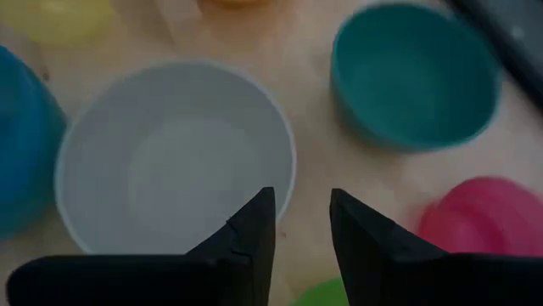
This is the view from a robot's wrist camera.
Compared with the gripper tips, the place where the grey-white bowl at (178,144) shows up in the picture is higher.
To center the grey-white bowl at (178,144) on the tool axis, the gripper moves 106 mm to the left and 32 mm down.
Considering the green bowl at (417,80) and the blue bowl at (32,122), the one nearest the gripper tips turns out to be the blue bowl.
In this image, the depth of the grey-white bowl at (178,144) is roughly 273 mm.
